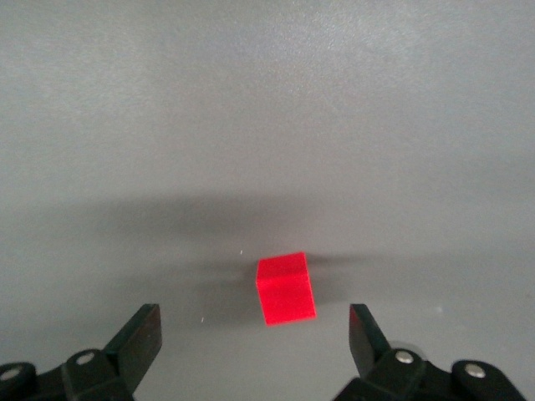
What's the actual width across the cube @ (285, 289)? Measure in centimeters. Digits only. 3.4
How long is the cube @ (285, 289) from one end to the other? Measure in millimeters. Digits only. 49
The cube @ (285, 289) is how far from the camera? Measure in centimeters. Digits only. 20.5
